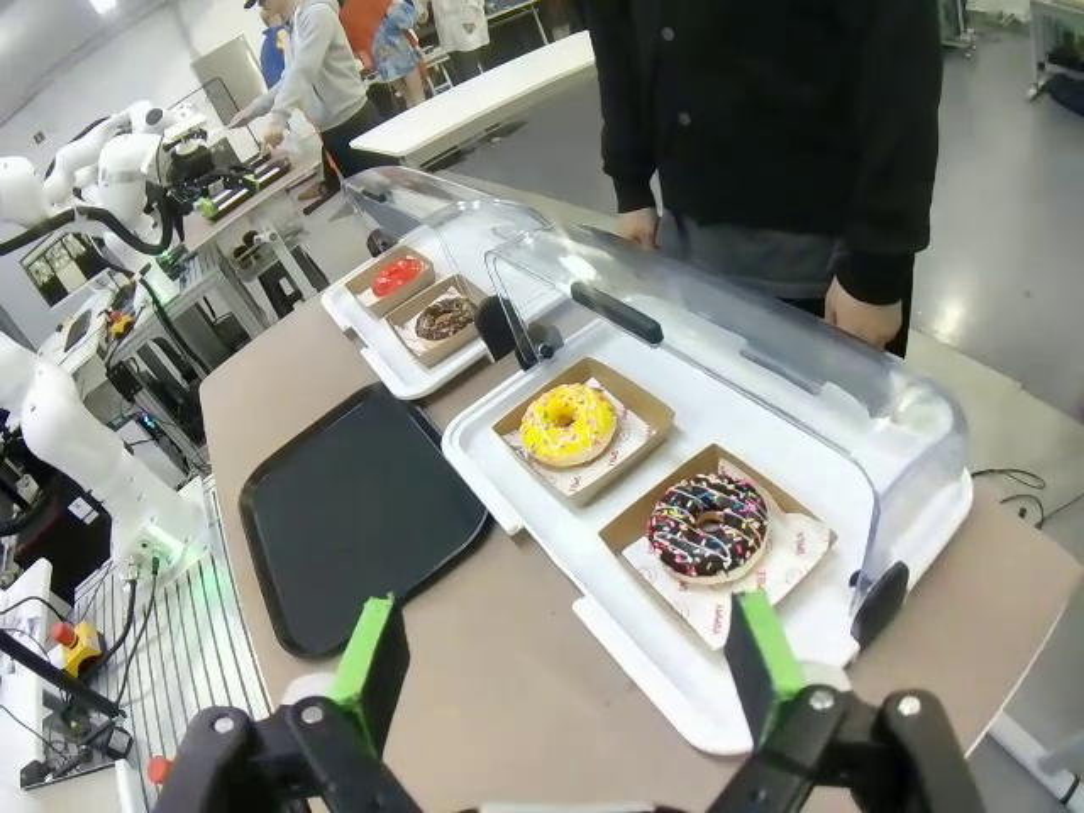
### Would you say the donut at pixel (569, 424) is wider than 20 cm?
no

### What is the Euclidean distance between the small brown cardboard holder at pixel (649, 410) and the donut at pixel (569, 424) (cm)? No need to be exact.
8 cm

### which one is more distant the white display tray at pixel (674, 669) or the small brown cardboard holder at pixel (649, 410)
the small brown cardboard holder

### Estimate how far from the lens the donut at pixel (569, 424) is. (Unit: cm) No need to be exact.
60 cm

